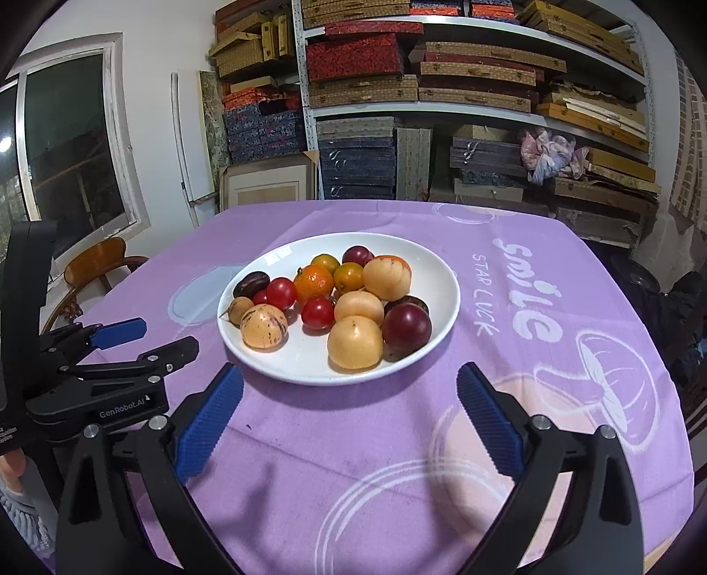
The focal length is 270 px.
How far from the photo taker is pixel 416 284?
0.312m

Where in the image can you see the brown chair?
(95,261)

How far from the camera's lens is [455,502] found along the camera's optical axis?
125 mm

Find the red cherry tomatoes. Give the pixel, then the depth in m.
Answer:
(317,312), 0.256 m

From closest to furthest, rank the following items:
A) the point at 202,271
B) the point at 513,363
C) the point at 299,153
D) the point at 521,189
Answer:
1. the point at 513,363
2. the point at 202,271
3. the point at 521,189
4. the point at 299,153

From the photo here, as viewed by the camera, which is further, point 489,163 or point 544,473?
point 489,163

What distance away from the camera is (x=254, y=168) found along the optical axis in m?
1.352

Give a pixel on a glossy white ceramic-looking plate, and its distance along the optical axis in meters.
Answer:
(446,283), 0.278 meters

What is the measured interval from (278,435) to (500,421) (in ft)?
0.547

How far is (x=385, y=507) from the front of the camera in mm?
132

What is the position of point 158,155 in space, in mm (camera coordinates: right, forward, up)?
(-1014, 1048, 721)

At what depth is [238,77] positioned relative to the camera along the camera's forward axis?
3.980 ft

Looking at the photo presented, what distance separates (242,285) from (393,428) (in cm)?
20.8

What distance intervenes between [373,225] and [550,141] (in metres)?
1.111

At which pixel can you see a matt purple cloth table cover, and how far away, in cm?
[354, 465], 16.1 cm

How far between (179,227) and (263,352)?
4.734 ft

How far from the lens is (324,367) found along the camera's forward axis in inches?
8.94

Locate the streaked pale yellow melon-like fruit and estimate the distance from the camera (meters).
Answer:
[264,327], 0.233 meters

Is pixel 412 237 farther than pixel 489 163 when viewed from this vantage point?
No

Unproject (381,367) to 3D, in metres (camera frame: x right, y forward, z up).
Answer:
(0.026, 0.218, -0.063)

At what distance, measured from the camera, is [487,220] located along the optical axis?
20.01 inches

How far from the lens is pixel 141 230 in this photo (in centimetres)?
108.0
